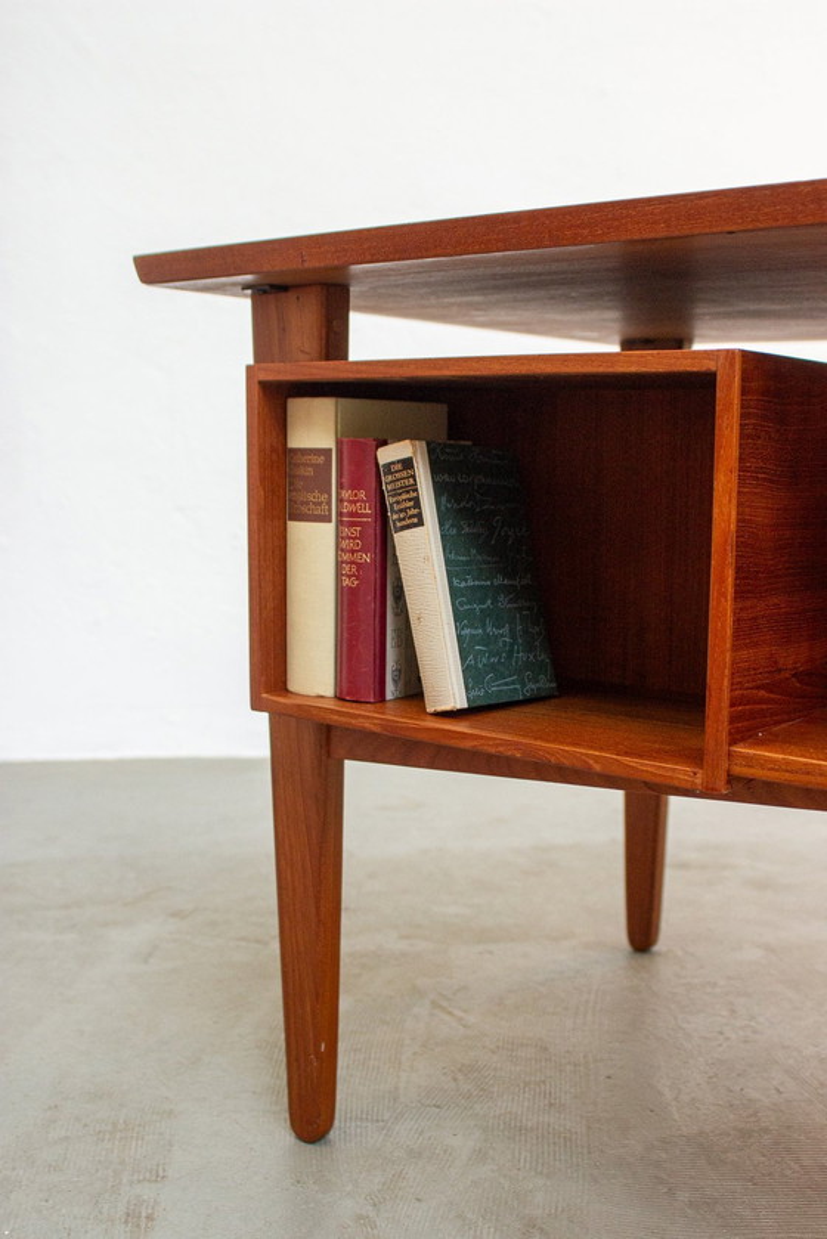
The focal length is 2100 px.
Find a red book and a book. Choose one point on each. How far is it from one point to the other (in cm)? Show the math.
Red book: at (369, 587), depth ≈ 154.0 cm
Book: at (322, 517), depth ≈ 155.2 cm
Difference across the image ≈ 6.2 cm
Depth difference = 155.2 − 154.0 = 1.2 cm
Total distance = √(difference across the image² + depth difference²) = √(6.2² + 1.2²) = 6.3 cm
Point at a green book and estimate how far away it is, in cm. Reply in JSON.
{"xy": [468, 572], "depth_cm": 151.9}
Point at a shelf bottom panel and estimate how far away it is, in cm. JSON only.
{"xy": [541, 731], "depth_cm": 145.6}
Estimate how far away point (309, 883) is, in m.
1.650
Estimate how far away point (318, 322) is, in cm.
159.2
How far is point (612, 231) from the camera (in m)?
1.360
